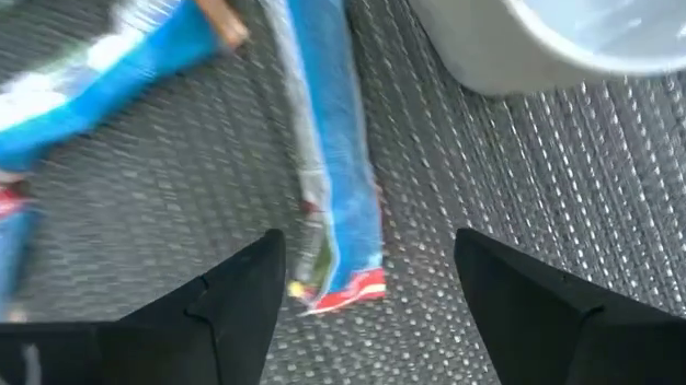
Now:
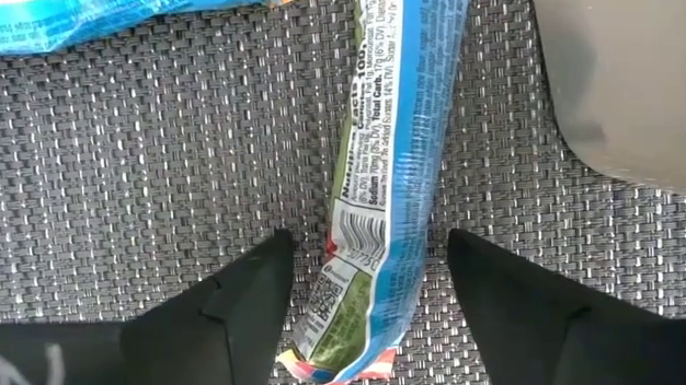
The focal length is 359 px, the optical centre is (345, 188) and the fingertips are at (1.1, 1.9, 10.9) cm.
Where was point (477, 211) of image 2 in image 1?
[411, 152]
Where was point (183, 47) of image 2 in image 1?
[175, 100]
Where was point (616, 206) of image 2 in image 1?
[514, 116]
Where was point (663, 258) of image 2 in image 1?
[563, 145]
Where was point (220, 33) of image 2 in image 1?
[196, 82]
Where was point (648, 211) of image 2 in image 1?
[540, 114]
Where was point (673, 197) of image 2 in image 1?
[555, 97]
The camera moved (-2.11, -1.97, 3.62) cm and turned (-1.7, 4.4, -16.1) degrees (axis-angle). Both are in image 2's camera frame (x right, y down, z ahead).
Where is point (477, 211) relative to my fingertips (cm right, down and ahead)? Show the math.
Match in image 1: (411, 152)
Lens distortion: small
Without the rotation = (411, 152) rotated by (1.7, -4.4, 16.1) degrees = (392, 158)
Shift in x = 392 - 477 = -85 px
Pixels from centre = 392 - 345 = 47 px
Depth = (focal length · move right - pixels from centre · move ahead) / shift = (359 · (-2.11) - 47 · 3.62) / (-85) = (-757.49 - 170.14) / (-85) = -927.63 / (-85) = 10.9 cm
Right of the camera = (x - centre x) · depth / focal length = (477 - 345) · 10.9 / 359 = 4.0 cm
Down from the camera = (y - centre y) · depth / focal length = (211 - 188) · 10.9 / 359 = 0.7 cm
Offset = (right, down, depth) - fingertips = (4.0, 0.7, 10.9) - (1.1, 1.9, 10.9) = (2.9, -1.2, 0.0) cm
Between the fingers? maybe
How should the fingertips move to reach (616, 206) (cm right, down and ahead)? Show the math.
Match in image 1: (514, 116)
Lens distortion: small
Without the rotation = (514, 116) rotated by (1.7, -4.4, 16.1) degrees = (497, 152)
Shift in x = 497 - 616 = -119 px
Pixels from centre = 497 - 345 = 152 px
Depth = (focal length · move right - pixels from centre · move ahead) / shift = (359 · (-2.11) - 152 · 3.62) / (-119) = (-757.49 - 550.24) / (-119) = -1307.73 / (-119) = 11.0 cm
Right of the camera = (x - centre x) · depth / focal length = (616 - 345) · 11.0 / 359 = 8.3 cm
Down from the camera = (y - centre y) · depth / focal length = (206 - 188) · 11.0 / 359 = 0.6 cm
Offset = (right, down, depth) - fingertips = (8.3, 0.6, 11.0) - (1.1, 1.9, 10.9) = (7.2, -1.3, 0.1) cm
Between the fingers? no
